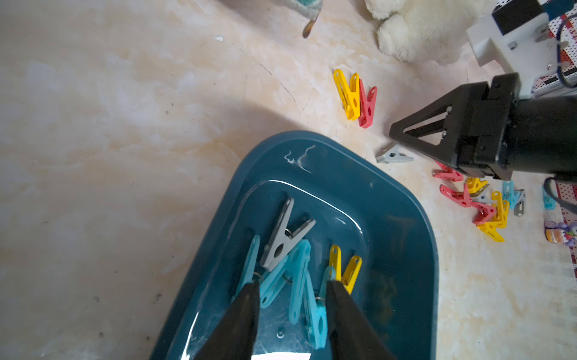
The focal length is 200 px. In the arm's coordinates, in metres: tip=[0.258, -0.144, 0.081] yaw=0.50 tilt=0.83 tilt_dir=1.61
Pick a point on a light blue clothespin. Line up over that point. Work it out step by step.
Light blue clothespin: pixel (293, 265)
Where the gripper would land: (256, 272)
Error right in the picture ≈ 0.028 m
Error up in the picture ≈ 0.004 m
Picture right, in the arm's axes = (cos(yaw), sin(yaw)) = (cos(0.50), sin(0.50)) = (0.878, 0.479)
Picture up, in the arm's axes = (-sin(yaw), cos(yaw)) = (-0.479, 0.878)
Move = error right × picture right + error up × picture up = 0.028 × (0.878, 0.479) + 0.004 × (-0.479, 0.878) = (0.023, 0.017) m
Target = tip + move = (0.258, -0.144) + (0.023, 0.017) = (0.281, -0.127) m
Length of the move = √(0.023² + 0.017²) = 0.029 m
Lined up before the move (within 0.02 m)? 0.029 ≥ 0.02, so no
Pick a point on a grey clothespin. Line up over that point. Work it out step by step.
Grey clothespin: pixel (389, 156)
Where the gripper would land: (256, 272)
Error right in the picture ≈ 0.155 m
Error up in the picture ≈ 0.107 m
Picture right, in the arm's axes = (cos(yaw), sin(yaw)) = (cos(0.50), sin(0.50)) = (0.878, 0.479)
Picture up, in the arm's axes = (-sin(yaw), cos(yaw)) = (-0.479, 0.878)
Move = error right × picture right + error up × picture up = 0.155 × (0.878, 0.479) + 0.107 × (-0.479, 0.878) = (0.085, 0.168) m
Target = tip + move = (0.258, -0.144) + (0.085, 0.168) = (0.343, 0.024) m
Length of the move = √(0.085² + 0.168²) = 0.188 m
Lined up before the move (within 0.02 m)? 0.188 ≥ 0.02, so no
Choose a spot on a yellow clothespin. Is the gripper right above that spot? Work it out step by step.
Yellow clothespin: pixel (349, 94)
Where the gripper would land: (256, 272)
Error right in the picture ≈ 0.099 m
Error up in the picture ≈ 0.166 m
Picture right, in the arm's axes = (cos(yaw), sin(yaw)) = (cos(0.50), sin(0.50)) = (0.878, 0.479)
Picture up, in the arm's axes = (-sin(yaw), cos(yaw)) = (-0.479, 0.878)
Move = error right × picture right + error up × picture up = 0.099 × (0.878, 0.479) + 0.166 × (-0.479, 0.878) = (0.007, 0.193) m
Target = tip + move = (0.258, -0.144) + (0.007, 0.193) = (0.265, 0.049) m
Length of the move = √(0.007² + 0.193²) = 0.193 m
Lined up (within 0.02 m)? 0.193 ≥ 0.02, so no
